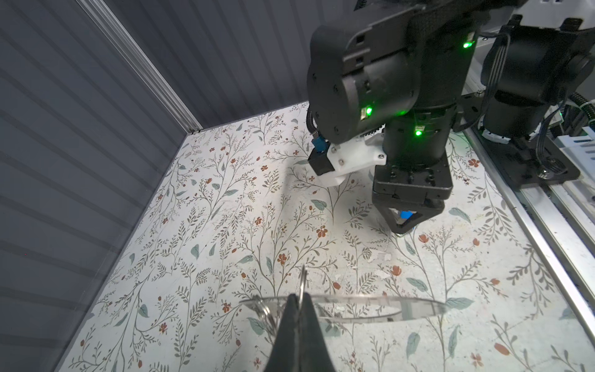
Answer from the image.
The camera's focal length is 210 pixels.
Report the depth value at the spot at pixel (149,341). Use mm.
327

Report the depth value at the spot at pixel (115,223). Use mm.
497

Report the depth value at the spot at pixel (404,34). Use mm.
125

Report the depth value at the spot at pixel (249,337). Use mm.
283

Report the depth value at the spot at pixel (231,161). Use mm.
531

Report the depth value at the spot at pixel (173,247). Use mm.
425

